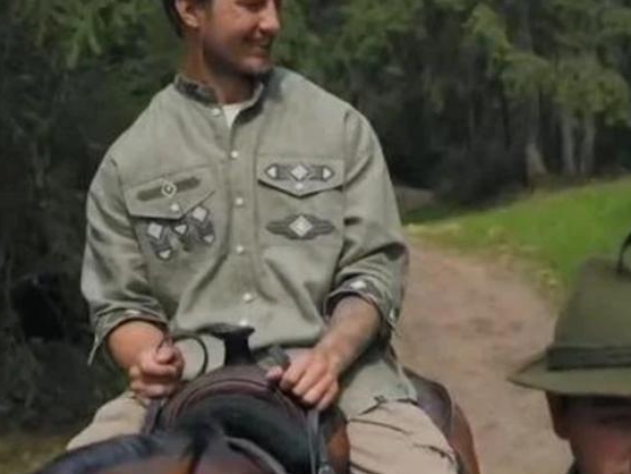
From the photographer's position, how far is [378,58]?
32808mm

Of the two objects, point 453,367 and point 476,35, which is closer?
point 453,367

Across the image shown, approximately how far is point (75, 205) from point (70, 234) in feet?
0.55

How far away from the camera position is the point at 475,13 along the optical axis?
30.7 meters

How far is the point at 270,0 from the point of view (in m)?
4.41

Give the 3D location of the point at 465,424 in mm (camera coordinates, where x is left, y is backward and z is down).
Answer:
(-402, -5396, 504)

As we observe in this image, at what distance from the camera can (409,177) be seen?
38242 mm

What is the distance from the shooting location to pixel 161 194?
4472 millimetres

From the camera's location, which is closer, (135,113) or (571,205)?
(135,113)

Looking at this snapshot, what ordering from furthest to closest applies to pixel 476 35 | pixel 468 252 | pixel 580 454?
pixel 476 35 > pixel 468 252 > pixel 580 454

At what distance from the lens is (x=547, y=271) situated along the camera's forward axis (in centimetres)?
1928

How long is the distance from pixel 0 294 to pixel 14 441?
936 mm

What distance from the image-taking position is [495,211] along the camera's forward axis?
2725 cm

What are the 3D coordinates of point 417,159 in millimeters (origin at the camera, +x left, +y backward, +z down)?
(-1918, -37828, -1461)

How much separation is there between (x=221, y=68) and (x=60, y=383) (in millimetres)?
8044

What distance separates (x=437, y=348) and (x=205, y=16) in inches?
449

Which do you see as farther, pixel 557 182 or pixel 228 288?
pixel 557 182

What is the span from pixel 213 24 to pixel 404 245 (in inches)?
26.4

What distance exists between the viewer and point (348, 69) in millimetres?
32962

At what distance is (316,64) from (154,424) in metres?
7.56

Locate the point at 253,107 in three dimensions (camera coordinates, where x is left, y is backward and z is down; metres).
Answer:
(0.14, -4.49, -0.29)

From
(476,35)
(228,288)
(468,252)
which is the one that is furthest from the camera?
(476,35)

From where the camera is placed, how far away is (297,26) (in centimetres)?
1131
